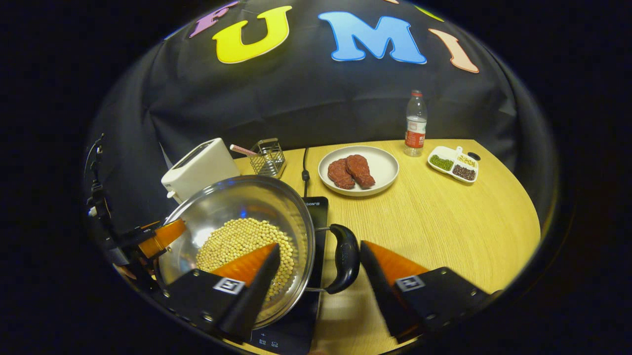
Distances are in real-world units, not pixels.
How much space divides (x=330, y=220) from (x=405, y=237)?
0.15m

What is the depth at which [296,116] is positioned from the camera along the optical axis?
0.49 m

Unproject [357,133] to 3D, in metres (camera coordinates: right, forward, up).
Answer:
(0.147, 0.527, 0.193)

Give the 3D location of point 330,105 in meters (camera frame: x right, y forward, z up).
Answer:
(0.045, 0.466, 0.281)

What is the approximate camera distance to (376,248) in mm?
125

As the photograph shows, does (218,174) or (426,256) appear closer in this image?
(426,256)

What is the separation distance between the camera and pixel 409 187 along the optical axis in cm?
32.8

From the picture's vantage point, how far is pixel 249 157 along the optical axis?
1.325 ft

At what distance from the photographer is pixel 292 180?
425 millimetres

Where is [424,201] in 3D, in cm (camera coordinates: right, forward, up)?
(23.3, 28.2, -5.1)

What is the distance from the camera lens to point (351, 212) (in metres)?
0.31

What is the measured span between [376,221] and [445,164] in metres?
0.28

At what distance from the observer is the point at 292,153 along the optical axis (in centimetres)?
55.3

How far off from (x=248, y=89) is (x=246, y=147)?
0.831 ft

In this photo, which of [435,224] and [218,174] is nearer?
[435,224]

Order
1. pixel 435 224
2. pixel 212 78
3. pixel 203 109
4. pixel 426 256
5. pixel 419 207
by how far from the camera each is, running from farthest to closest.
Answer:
1. pixel 203 109
2. pixel 212 78
3. pixel 419 207
4. pixel 435 224
5. pixel 426 256

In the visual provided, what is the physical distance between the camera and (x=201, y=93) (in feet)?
1.26

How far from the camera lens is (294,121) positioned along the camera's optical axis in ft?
1.66

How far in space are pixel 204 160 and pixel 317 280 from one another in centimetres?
37.9

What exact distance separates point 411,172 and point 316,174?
26.0 cm

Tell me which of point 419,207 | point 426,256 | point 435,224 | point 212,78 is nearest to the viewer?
point 426,256

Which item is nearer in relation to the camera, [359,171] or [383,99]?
[359,171]

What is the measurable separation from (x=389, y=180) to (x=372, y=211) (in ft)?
0.33
